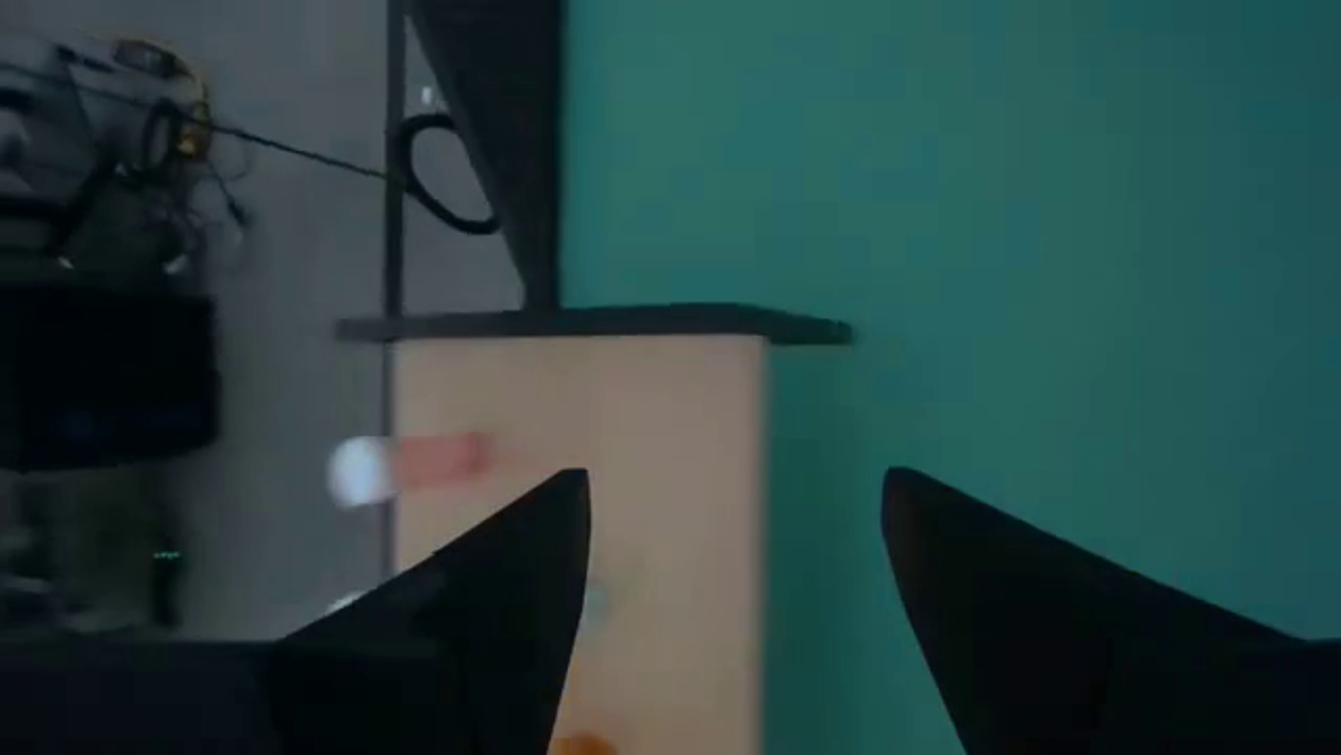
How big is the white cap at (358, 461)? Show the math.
Real span ≈ 2.5 cm
Edge pixels: (355, 439), (365, 503)
Span in pixels = √((365 - 355)² + (503 - 439)²) = 65 px
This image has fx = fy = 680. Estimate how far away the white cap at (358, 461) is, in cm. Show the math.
Depth = focal length · real span / span in pixels = 680 · 2.5 / 65 = 26.2 cm
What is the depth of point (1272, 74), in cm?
29.4
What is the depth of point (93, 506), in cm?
231.3
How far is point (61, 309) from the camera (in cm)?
189.6
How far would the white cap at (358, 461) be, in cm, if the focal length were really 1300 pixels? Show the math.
Depth = focal length · real span / span in pixels = 1300 · 2.5 / 65 = 50.0 cm
